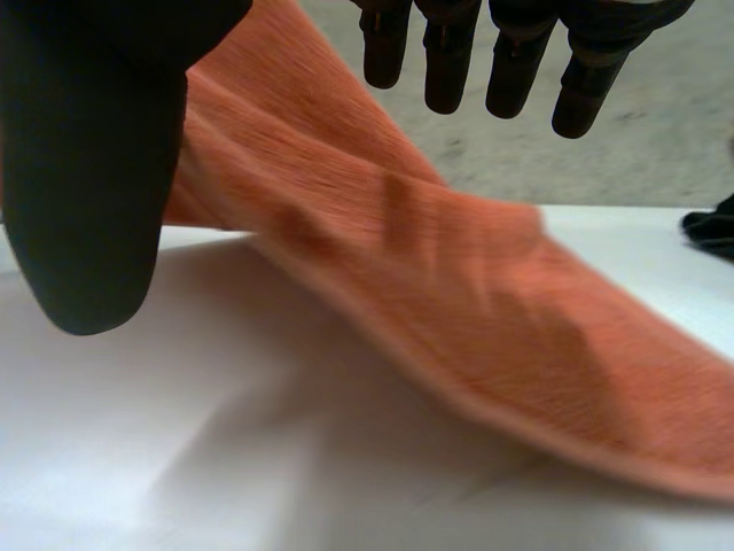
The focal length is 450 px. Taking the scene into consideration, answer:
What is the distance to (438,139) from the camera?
56.8 cm

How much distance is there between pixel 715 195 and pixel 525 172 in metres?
0.222

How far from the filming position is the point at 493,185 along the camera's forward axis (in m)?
0.572

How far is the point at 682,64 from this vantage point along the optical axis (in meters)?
0.498

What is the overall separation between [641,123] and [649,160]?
0.146 feet

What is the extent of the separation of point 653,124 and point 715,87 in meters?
0.069

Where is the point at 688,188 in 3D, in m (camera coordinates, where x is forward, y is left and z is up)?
(0.536, -0.390, 0.099)

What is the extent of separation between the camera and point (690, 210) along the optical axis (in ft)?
1.692

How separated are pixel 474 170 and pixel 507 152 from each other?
45mm

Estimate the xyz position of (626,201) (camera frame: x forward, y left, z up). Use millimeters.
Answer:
(550, -323, 86)

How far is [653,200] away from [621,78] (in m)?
0.150

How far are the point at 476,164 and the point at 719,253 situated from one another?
303mm

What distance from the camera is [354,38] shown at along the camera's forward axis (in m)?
0.527

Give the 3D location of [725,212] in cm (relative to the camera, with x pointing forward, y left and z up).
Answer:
(31.8, -25.8, 4.2)

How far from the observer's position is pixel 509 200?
572 mm

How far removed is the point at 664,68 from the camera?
1.649 ft

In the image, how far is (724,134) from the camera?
20.26 inches

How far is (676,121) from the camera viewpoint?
1.696 ft
